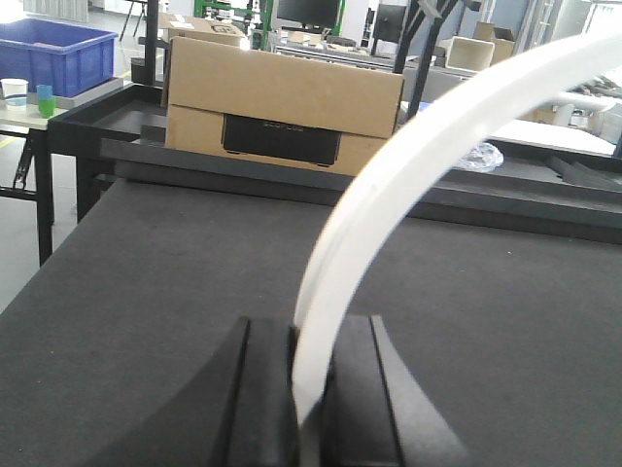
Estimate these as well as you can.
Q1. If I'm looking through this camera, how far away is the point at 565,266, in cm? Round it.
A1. Close to 95 centimetres.

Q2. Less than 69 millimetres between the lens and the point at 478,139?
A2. no

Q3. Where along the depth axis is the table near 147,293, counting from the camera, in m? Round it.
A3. The camera is 0.66 metres from the table near 147,293.

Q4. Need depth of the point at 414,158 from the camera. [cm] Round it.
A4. Estimated at 9 centimetres.

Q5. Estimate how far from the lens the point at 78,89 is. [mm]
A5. Approximately 1503 millimetres.

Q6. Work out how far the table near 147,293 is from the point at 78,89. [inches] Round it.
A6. I get 43 inches.

